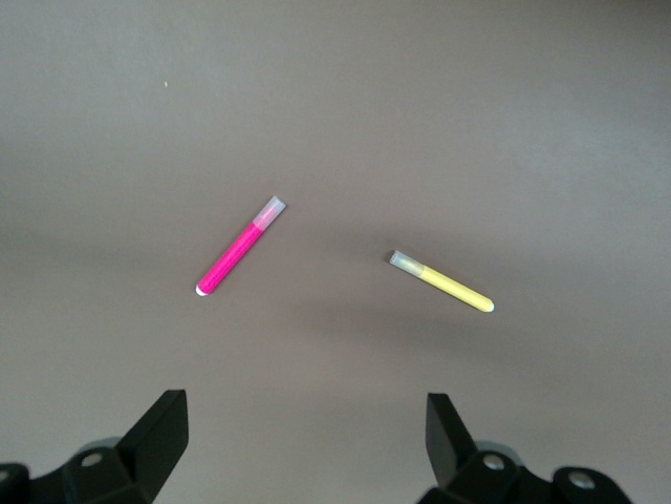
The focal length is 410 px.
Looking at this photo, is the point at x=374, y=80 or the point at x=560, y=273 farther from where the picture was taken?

point at x=560, y=273

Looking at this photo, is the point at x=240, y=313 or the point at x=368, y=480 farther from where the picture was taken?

point at x=368, y=480

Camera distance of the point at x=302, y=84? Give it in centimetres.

39.4

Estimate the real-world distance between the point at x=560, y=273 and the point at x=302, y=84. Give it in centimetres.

35.3

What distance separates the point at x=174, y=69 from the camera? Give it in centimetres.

38.2

